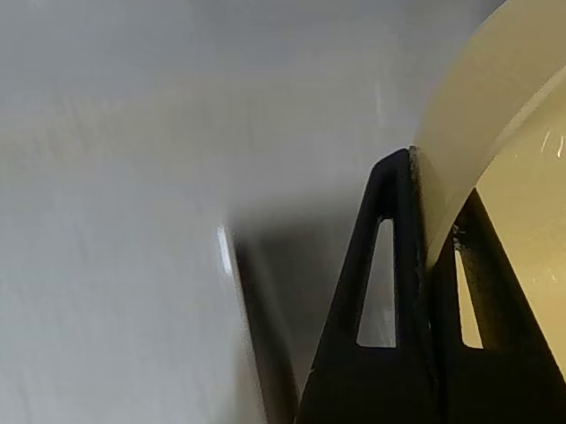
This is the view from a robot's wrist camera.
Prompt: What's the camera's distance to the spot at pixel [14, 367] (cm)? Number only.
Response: 38

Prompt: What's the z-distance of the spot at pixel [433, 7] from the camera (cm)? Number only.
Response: 47

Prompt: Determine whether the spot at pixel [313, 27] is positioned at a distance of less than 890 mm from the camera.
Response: Yes

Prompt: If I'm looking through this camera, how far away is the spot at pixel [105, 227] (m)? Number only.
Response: 0.45

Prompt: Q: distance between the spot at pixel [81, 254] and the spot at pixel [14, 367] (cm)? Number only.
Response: 9

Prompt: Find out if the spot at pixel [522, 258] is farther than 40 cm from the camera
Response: No

